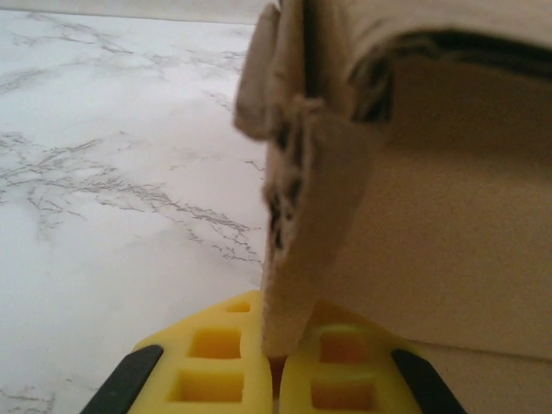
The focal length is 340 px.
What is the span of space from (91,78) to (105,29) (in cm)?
7.8

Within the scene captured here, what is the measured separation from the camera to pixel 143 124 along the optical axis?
25.0 centimetres

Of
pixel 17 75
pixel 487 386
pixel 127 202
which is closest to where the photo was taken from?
pixel 487 386

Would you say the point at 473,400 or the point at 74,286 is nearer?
the point at 473,400

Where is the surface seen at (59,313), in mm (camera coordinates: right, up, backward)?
(-108, -53, -169)

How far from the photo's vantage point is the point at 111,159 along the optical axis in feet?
0.748

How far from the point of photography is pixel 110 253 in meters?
0.190

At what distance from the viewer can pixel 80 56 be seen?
0.293 m

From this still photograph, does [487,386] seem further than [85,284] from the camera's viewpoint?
No

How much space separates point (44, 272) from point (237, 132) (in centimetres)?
14.7

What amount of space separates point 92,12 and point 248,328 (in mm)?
394

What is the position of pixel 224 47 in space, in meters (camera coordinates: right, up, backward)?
(-0.048, 0.148, -0.314)

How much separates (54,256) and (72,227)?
19 millimetres

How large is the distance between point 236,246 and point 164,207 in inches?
2.06

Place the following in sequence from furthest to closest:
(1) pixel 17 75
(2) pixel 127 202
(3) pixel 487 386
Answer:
(1) pixel 17 75, (2) pixel 127 202, (3) pixel 487 386

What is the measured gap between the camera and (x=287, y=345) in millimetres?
63

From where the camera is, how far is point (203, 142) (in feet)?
0.795

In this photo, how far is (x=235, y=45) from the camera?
0.316 meters

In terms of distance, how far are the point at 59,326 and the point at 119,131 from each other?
138 mm

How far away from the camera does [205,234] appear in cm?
20.0

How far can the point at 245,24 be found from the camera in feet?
1.118

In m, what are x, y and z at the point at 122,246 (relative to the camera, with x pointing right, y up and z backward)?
(-0.087, -0.022, -0.193)

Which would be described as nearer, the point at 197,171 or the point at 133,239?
the point at 133,239
